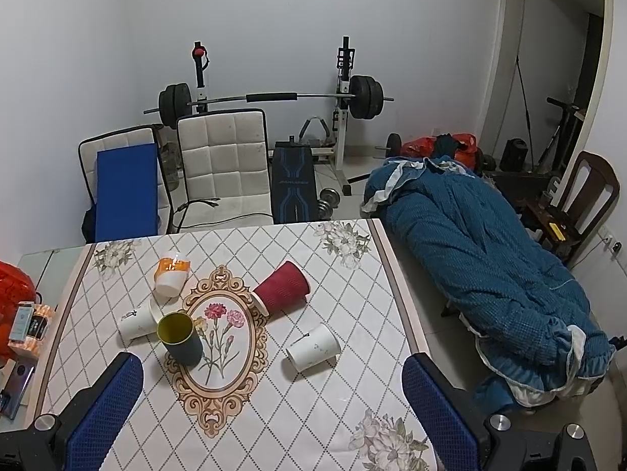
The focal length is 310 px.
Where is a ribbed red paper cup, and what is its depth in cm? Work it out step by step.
Location: (284, 288)
Edges: (259, 310), (302, 273)
Apparent size = √((302 − 259)² + (310 − 273)²) = 57 px
True size ≈ 12.0 cm
Distance from the camera = focal length × true size ÷ apparent size = 310 × 12.0 ÷ 57 = 65.3 cm
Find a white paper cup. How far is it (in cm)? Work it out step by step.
Location: (320, 345)
Edges: (293, 363), (334, 336)
Apparent size = √((334 − 293)² + (363 − 336)²) = 49 px
True size ≈ 9.3 cm
Distance from the camera = focal length × true size ÷ apparent size = 310 × 9.3 ÷ 49 = 58.8 cm
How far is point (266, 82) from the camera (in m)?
2.04
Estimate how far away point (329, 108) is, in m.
2.24
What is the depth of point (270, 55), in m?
1.88
